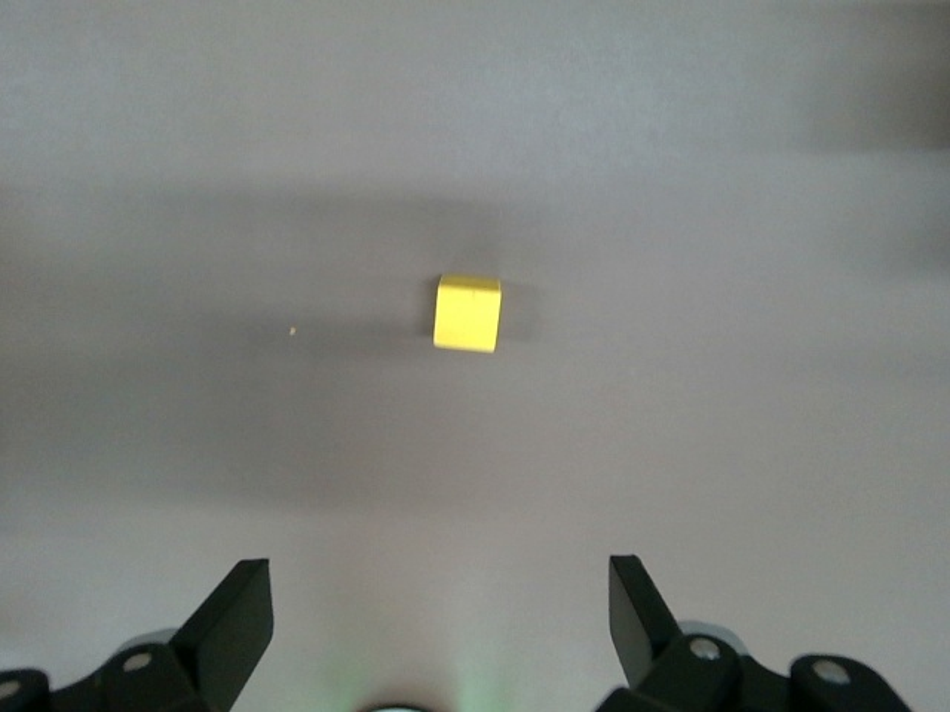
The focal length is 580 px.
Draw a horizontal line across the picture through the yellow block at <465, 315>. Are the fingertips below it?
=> yes
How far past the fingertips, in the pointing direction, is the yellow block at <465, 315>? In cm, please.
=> 29.8
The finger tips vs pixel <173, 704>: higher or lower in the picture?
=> higher
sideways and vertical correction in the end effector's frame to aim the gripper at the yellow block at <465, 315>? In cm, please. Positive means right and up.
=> [0.3, 6.0]
